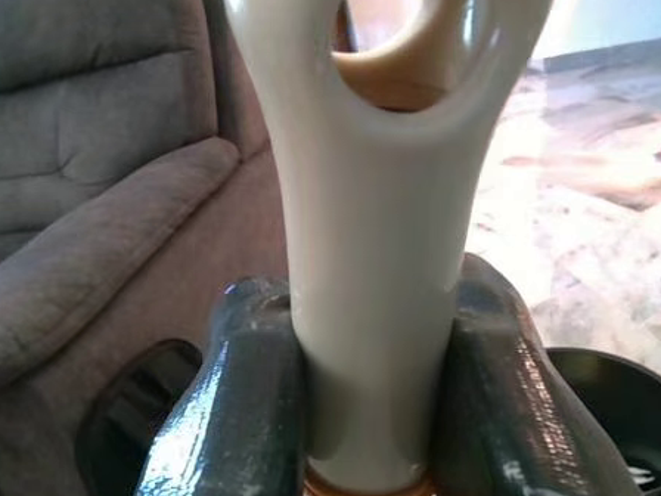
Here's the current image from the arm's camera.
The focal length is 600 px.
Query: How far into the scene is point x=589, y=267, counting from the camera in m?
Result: It's 1.501 metres away.
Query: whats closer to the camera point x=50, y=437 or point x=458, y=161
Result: Point x=458, y=161 is the nearer one.
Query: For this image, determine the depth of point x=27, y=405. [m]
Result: It's 0.798 metres away.
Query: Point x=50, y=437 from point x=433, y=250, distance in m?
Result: Just about 0.892 metres.
